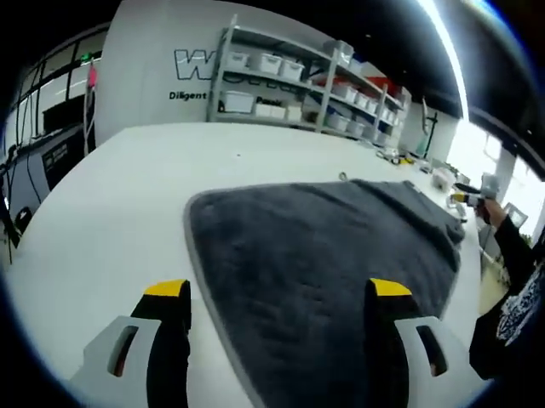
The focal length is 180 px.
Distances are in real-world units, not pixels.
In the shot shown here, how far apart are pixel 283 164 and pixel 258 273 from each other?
32.0cm

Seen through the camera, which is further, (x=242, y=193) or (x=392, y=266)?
(x=242, y=193)

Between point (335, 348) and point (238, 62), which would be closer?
point (335, 348)

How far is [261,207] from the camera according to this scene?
9.76 inches

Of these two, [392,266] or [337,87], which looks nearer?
[392,266]

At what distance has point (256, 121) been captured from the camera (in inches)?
97.92

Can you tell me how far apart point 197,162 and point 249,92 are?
2452 millimetres

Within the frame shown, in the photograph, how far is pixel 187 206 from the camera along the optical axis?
0.717 feet

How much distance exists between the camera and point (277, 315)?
0.121 meters

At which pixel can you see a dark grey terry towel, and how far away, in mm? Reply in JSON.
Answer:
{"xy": [324, 255], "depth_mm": 190}

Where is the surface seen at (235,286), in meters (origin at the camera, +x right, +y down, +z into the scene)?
(-0.034, 0.070, 0.138)

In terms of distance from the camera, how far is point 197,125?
76.3 centimetres

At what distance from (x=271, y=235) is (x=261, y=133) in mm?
645

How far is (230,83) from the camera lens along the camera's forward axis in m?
2.051

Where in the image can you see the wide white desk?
(111, 204)

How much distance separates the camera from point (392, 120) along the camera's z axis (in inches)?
128.67

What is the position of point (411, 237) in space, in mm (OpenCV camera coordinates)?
(245, 61, 254)

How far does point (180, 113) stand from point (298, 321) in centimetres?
263.6

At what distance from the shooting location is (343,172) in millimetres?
476
